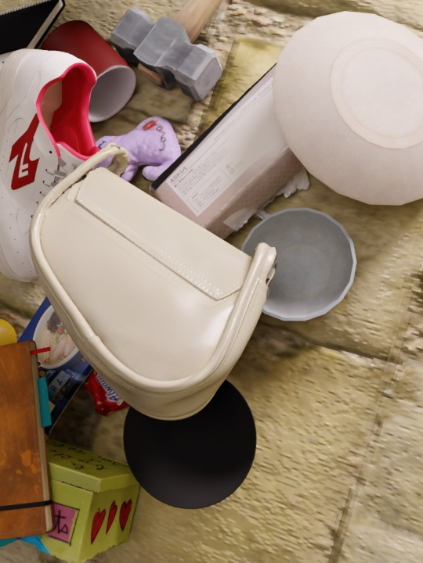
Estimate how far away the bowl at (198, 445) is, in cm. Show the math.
Edge pixels: (129, 468), (256, 432)
Real size ≈ 12.2 cm
Apparent size = √((256 − 129)² + (468 − 432)²) = 132 px
Focal length ≈ 720 px
Distance from the camera = focal length × real size ÷ apparent size = 720 × 12.2 ÷ 132 = 66.5 cm
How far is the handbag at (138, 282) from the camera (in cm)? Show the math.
Edge pixels: (33, 216), (242, 354)
Real size ≈ 22.5 cm
Apparent size = √((242 − 33)² + (354 − 216)²) = 250 px
Distance from the camera = focal length × real size ÷ apparent size = 720 × 22.5 ÷ 250 = 64.8 cm
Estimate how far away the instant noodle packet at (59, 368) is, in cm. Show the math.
Edge pixels: (46, 299), (55, 422)
Real size ≈ 12.2 cm
Apparent size = √((55 − 46)² + (422 − 299)²) = 123 px
Distance from the camera = focal length × real size ÷ apparent size = 720 × 12.2 ÷ 123 = 71.4 cm
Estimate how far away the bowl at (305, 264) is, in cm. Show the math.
Edge pixels: (241, 250), (354, 250)
Real size ≈ 10.6 cm
Apparent size = 354 − 241 = 113 px
Distance from the camera = focal length × real size ÷ apparent size = 720 × 10.6 ÷ 113 = 67.5 cm
